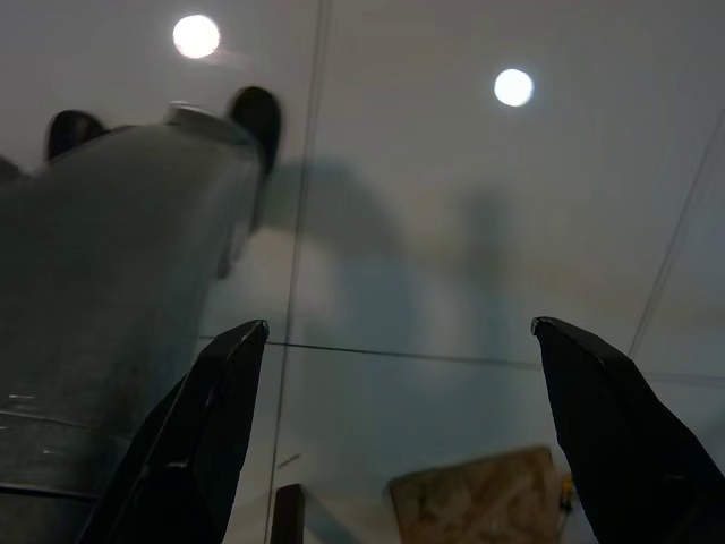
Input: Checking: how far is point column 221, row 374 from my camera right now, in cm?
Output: 8.3
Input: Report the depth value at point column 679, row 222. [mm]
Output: 665
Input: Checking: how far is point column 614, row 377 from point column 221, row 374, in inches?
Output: 2.8
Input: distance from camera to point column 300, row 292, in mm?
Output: 628
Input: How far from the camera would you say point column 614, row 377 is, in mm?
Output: 83
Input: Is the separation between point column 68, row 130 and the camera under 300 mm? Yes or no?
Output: No
